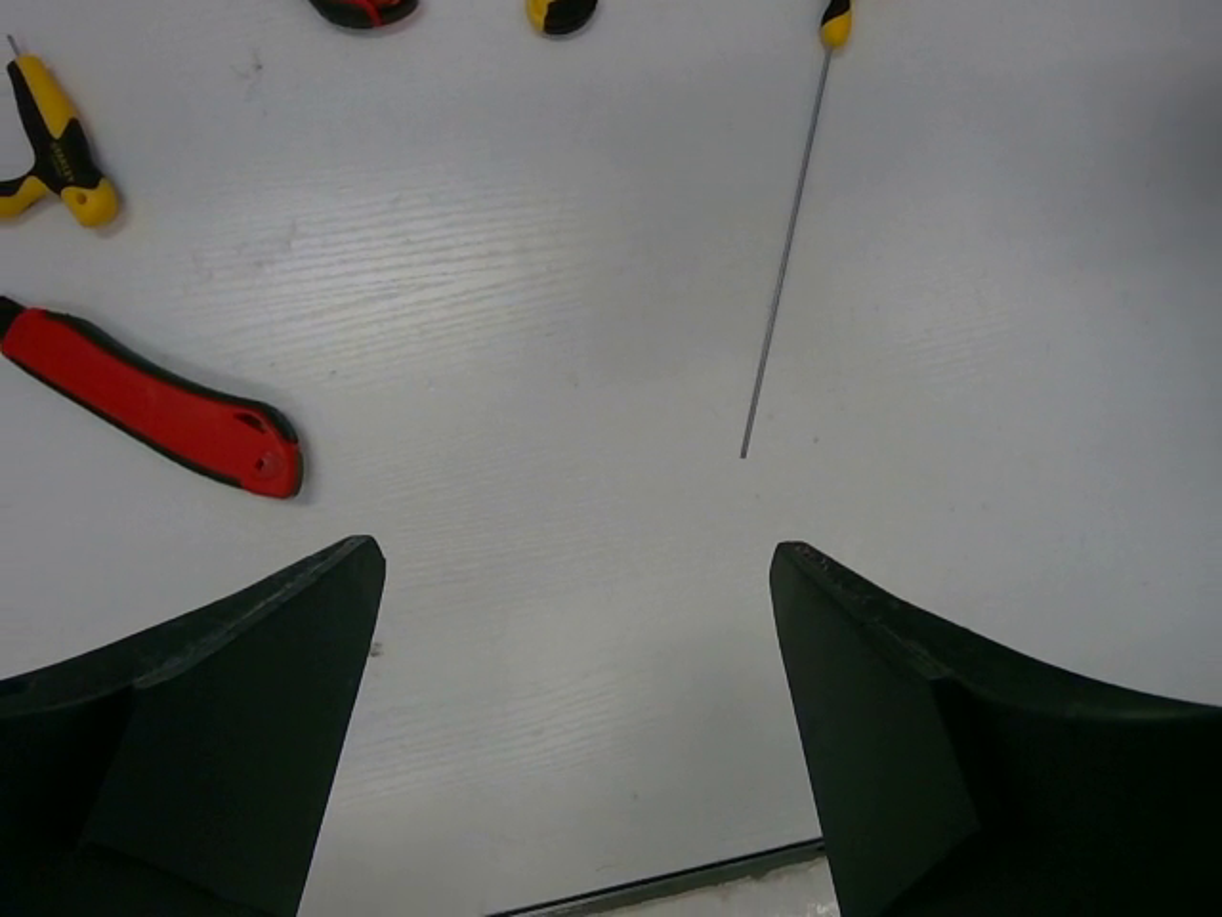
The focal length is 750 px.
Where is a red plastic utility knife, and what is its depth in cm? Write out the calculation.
Pixel: (235, 440)
Edges: (130, 435), (161, 369)
Span in the image = √((161 − 130)² + (435 − 369)²) = 73 px
Physical span ≈ 3.1 cm
Distance from the camera = focal length × physical span / span in the image = 750 × 3.1 / 73 = 31.8 cm
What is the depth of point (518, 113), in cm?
34.7
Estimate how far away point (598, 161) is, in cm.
35.0
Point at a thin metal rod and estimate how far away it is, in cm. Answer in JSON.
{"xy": [791, 230], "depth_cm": 35.7}
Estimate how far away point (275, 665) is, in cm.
10.3
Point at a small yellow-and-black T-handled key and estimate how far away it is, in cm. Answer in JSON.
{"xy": [65, 170], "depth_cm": 31.8}
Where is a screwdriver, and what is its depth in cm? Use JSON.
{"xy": [842, 33], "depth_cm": 35.1}
